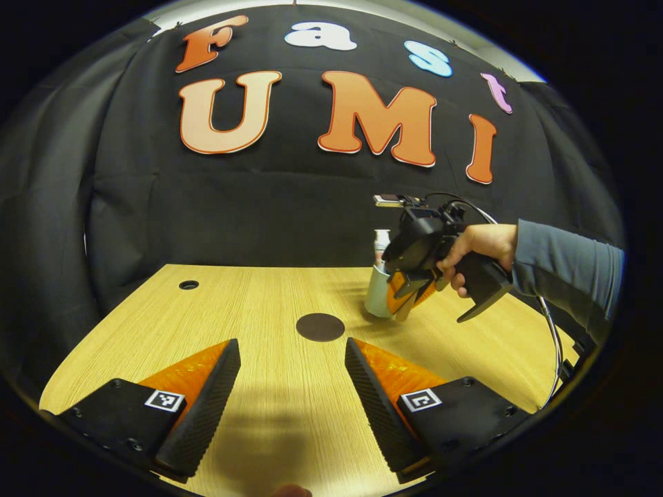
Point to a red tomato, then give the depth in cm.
No red tomato in view, so I can't say.

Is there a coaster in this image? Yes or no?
yes

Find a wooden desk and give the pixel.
(237, 310)

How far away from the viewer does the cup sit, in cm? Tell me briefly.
It's 44 centimeters away.

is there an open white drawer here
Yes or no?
no

